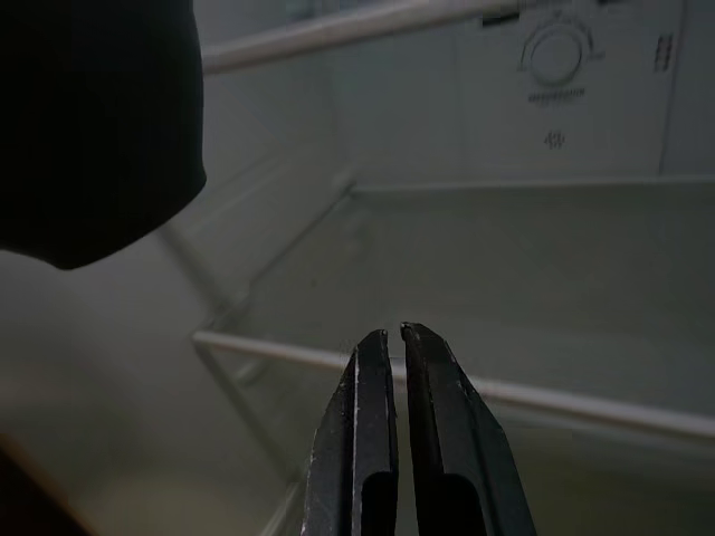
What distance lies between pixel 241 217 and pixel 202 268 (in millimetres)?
60

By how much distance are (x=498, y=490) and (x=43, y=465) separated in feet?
0.975

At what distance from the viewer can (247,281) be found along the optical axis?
15.55 inches

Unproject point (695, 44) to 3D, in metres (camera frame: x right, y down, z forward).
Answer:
(0.240, -0.155, 0.320)

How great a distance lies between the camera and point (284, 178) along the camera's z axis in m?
0.430

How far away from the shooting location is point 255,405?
407 mm

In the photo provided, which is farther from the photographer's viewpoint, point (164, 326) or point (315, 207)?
point (315, 207)

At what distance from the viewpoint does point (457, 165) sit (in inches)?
17.44

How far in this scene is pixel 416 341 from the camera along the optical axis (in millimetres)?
93

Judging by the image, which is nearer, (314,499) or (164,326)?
(314,499)

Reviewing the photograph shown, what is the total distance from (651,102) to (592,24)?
0.076 metres

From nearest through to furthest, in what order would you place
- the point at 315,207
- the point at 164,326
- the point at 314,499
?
the point at 314,499 → the point at 164,326 → the point at 315,207

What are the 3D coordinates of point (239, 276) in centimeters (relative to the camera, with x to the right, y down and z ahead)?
(-10.1, 1.2, 38.7)

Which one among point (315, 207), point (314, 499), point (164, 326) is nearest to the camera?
point (314, 499)

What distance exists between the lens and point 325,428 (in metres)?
0.075

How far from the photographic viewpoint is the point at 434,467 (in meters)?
0.069

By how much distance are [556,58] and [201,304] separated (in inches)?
13.64

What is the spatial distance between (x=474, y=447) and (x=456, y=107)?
1.286 feet

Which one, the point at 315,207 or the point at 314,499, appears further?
the point at 315,207

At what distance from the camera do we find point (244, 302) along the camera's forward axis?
15.49 inches

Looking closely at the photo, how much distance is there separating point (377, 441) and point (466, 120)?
15.51 inches

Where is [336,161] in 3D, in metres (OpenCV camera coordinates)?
(-0.023, -0.111, 0.500)

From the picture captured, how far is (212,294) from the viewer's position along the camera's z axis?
36.3 cm
